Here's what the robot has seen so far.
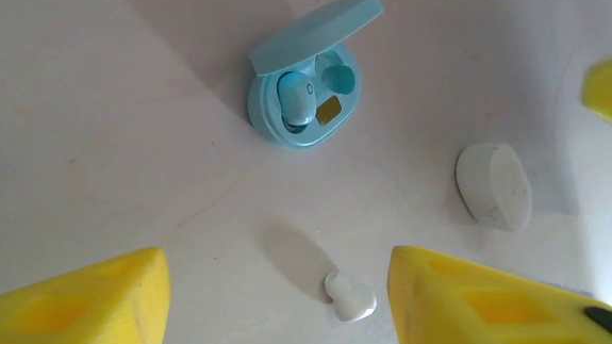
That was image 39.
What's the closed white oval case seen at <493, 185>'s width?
0.047 metres
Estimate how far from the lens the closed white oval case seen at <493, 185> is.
0.242 metres
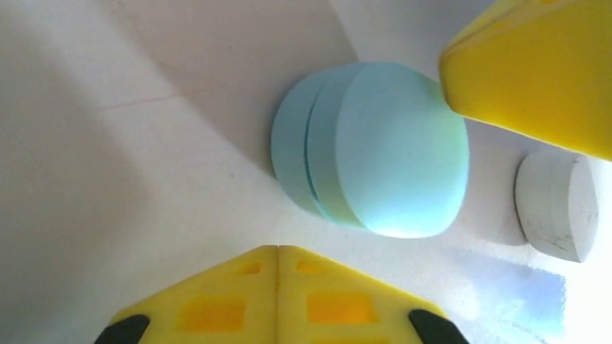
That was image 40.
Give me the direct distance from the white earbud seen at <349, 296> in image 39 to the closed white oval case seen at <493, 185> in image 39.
0.115 metres
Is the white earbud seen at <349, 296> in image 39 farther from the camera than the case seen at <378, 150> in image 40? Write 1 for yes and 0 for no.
1
